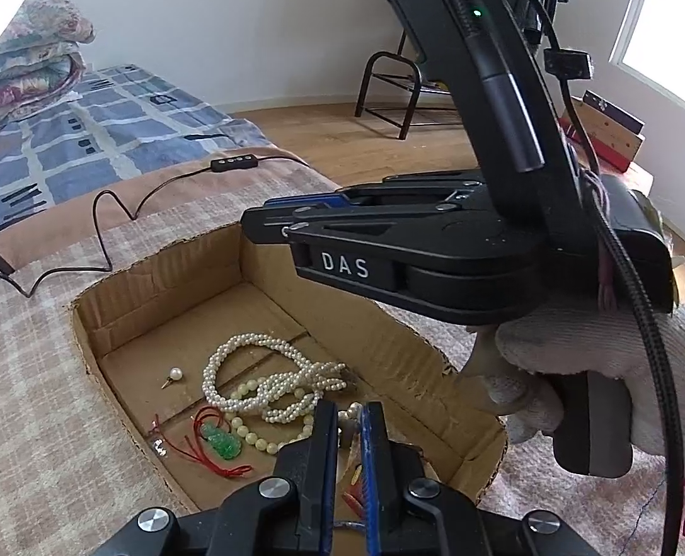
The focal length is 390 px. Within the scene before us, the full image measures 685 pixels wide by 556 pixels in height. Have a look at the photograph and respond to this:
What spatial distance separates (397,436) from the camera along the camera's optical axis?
0.249m

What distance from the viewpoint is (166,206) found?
16.32 inches

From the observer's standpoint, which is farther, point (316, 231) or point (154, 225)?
point (154, 225)

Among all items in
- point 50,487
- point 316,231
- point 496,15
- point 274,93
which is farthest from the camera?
point 274,93

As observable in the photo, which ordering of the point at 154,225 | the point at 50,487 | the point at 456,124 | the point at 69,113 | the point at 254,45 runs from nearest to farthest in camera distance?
the point at 50,487 < the point at 154,225 < the point at 69,113 < the point at 254,45 < the point at 456,124

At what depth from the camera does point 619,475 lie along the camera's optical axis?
126mm

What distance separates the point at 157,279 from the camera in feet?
0.878

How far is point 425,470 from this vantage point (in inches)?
3.23

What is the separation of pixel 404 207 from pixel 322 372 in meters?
0.168

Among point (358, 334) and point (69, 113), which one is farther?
point (69, 113)

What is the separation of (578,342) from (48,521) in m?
0.287

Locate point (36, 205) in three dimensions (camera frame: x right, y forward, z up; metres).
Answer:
(-0.419, 0.406, 0.111)

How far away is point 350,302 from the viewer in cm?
27.5

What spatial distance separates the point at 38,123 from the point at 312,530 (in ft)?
3.204

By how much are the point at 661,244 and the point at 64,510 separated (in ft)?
1.004

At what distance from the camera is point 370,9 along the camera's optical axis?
5.559 feet

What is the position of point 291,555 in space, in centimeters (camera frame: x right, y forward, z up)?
(-1.0, 6.0, -5.3)

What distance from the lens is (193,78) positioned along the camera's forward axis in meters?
1.399

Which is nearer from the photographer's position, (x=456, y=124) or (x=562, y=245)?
(x=562, y=245)

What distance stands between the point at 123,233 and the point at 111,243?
19 millimetres

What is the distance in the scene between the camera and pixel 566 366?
0.100 m

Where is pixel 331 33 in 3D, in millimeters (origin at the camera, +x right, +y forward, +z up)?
(-59, 1669, 1234)

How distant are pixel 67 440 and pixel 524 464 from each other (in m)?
0.336
